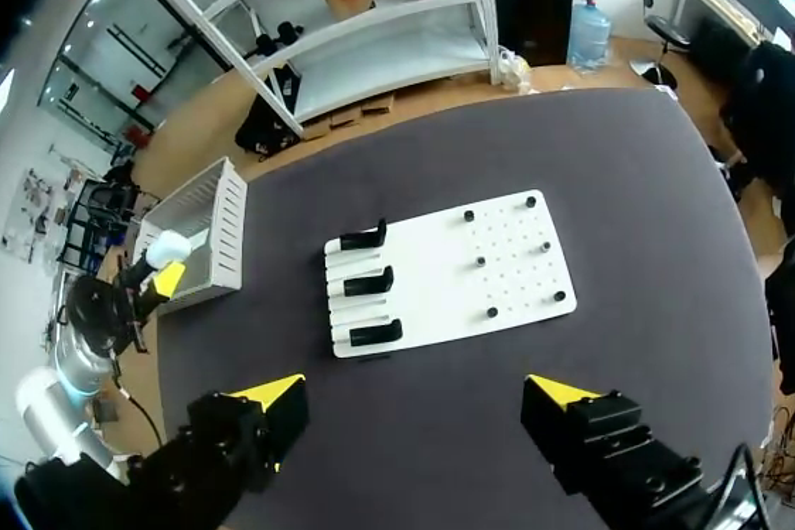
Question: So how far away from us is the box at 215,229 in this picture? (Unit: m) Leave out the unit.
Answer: 0.37

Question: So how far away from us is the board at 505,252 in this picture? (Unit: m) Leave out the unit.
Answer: 0.34

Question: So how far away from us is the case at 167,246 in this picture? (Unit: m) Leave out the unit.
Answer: 0.22

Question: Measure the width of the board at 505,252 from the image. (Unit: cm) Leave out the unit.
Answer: 16

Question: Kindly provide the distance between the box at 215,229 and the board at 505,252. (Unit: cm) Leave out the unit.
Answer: 42

